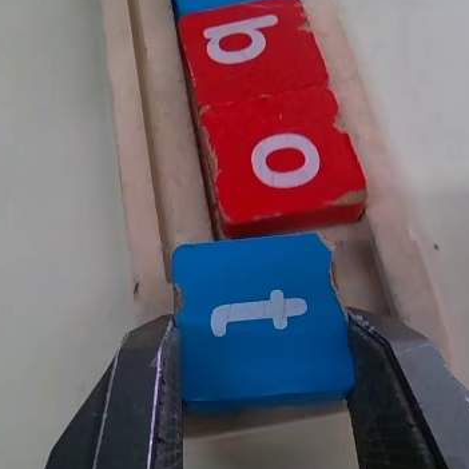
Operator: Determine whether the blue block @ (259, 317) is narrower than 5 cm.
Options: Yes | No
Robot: Yes
